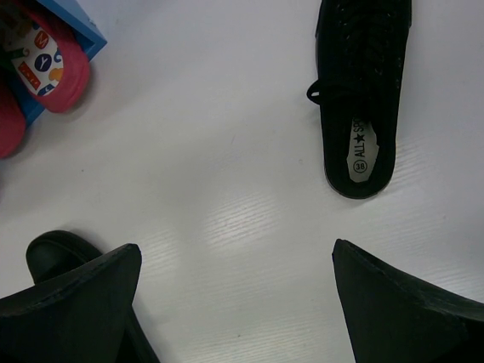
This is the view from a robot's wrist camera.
the shoe at pixel (x=361, y=34) horizontal offset from tool tip ... 108 millimeters right.
jaw tips to the shoe at pixel (x=361, y=34) forward along the gripper's axis ... 226 millimeters.
